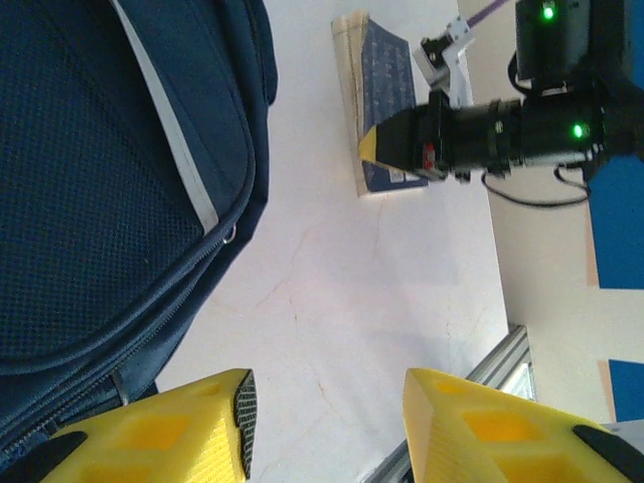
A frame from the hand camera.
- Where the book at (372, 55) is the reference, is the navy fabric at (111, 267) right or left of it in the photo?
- left
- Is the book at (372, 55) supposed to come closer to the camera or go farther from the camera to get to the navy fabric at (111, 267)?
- closer
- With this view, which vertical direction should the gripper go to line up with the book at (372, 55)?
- up
